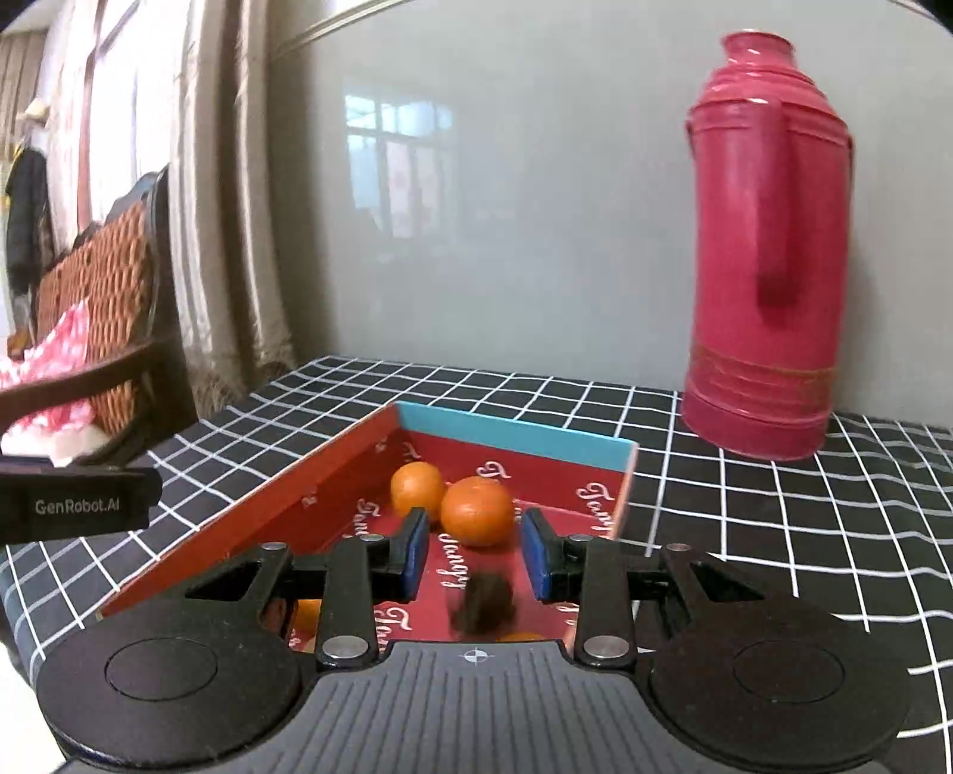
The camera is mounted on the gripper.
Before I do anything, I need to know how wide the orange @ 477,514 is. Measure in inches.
1.6 inches

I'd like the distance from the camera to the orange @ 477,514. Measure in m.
0.232 meters

